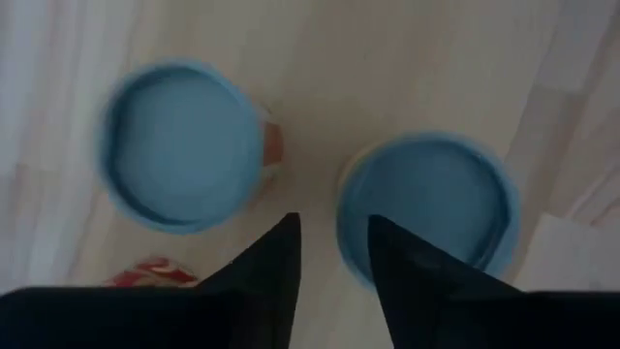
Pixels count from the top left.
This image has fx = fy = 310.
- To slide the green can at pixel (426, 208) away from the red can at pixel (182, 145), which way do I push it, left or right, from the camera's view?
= right
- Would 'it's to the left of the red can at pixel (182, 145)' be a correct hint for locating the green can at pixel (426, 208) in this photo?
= no
